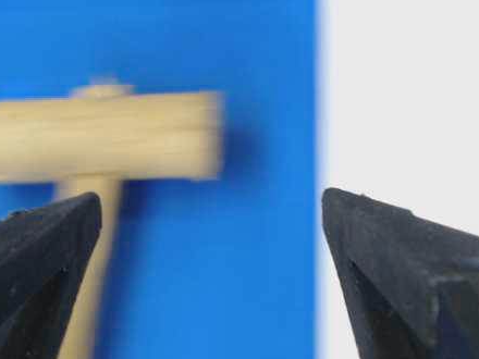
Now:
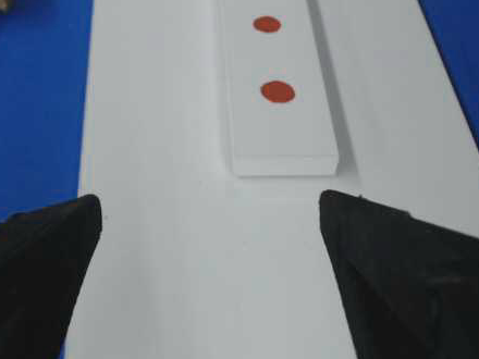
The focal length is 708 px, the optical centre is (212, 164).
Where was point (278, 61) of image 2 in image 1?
out of view
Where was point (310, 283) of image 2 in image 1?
out of view
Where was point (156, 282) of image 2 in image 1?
out of view
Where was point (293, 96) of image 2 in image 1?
out of view
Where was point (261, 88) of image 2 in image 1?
out of view
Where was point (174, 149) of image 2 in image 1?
out of view
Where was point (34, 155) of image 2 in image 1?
out of view
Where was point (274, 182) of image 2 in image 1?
out of view
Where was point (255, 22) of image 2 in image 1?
out of view
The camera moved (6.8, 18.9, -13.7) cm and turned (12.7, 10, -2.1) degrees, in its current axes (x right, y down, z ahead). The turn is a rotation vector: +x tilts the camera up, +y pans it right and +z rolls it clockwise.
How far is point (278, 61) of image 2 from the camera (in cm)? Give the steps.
In image 1: out of view, so can't triangulate
Depth by eye ≈ 40.0 cm
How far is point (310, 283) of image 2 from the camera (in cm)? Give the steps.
In image 1: out of view, so can't triangulate
Depth by eye ≈ 33.1 cm
